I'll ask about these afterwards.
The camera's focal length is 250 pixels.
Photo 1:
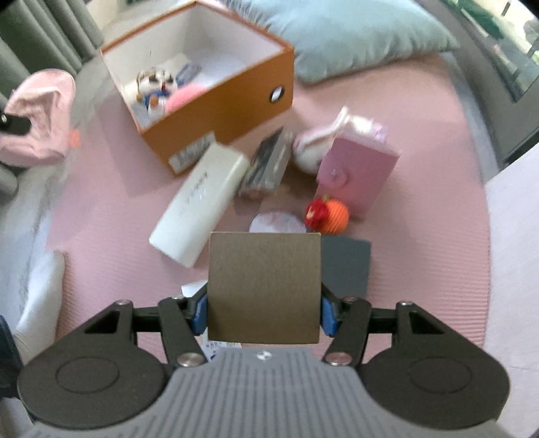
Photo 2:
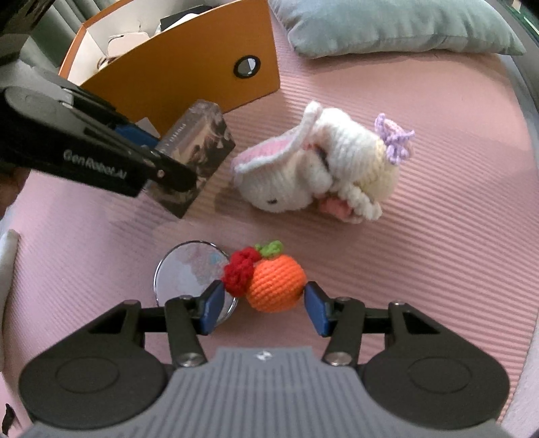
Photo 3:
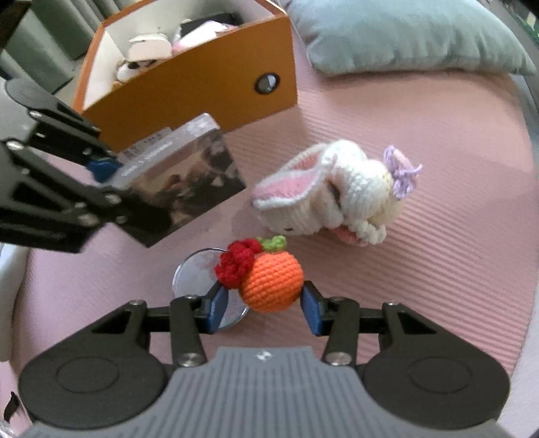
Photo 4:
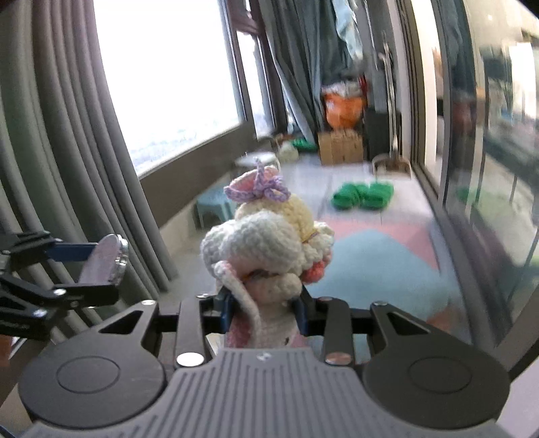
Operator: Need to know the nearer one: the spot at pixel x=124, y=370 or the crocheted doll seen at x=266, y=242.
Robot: The spot at pixel x=124, y=370
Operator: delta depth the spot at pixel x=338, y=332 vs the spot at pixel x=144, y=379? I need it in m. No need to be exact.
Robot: Around 0.03 meters
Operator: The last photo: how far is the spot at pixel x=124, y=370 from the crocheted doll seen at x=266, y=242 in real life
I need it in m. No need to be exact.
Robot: Around 0.07 meters
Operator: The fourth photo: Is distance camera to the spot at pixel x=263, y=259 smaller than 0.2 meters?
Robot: Yes
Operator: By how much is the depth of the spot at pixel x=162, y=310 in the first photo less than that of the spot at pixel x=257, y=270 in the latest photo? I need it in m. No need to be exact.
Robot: 0.02 meters
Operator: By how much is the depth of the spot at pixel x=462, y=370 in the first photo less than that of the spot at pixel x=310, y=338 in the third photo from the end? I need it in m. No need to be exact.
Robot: 0.13 meters
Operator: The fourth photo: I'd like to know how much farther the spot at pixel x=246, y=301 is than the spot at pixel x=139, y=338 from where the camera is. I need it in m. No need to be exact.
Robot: Around 0.04 meters
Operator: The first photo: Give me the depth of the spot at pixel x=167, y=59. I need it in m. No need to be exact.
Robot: Around 0.39 meters
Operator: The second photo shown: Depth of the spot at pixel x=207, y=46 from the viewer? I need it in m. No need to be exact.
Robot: Around 0.17 meters
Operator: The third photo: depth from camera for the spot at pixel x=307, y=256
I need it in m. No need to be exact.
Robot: Around 0.21 meters
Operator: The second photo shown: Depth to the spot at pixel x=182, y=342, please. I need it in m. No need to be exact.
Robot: Around 0.06 meters
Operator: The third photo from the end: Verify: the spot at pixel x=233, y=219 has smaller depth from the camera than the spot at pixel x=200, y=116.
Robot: No
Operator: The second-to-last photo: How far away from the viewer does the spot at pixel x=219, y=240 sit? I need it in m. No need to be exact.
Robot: Around 0.23 meters
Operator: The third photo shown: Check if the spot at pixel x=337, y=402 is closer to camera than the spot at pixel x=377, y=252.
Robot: Yes
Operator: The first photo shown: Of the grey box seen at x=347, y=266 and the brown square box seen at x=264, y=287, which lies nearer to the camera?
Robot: The brown square box
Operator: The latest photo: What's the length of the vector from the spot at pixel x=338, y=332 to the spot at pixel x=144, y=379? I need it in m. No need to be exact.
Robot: Around 0.06 meters
